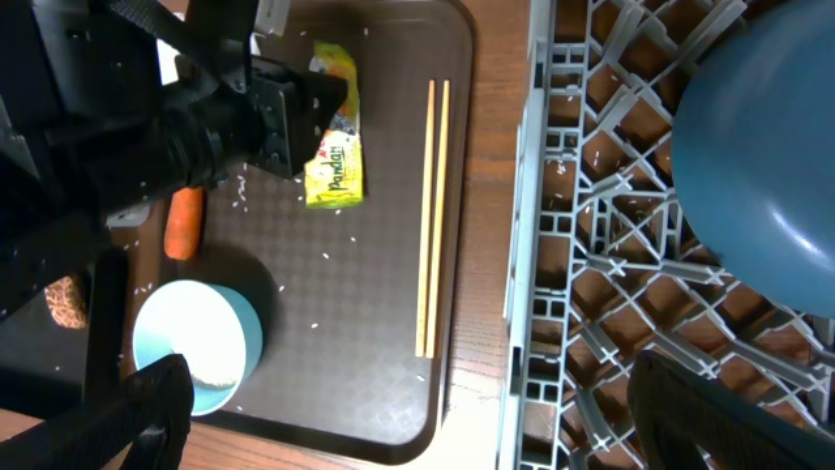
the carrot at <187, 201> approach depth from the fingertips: 12.1 in
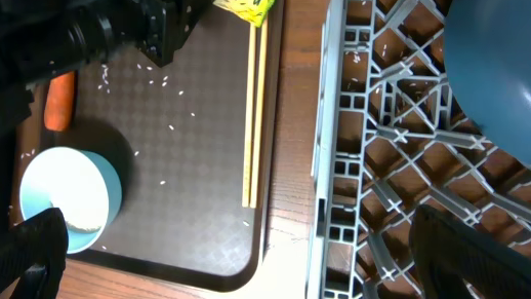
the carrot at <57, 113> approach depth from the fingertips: 11.5 in
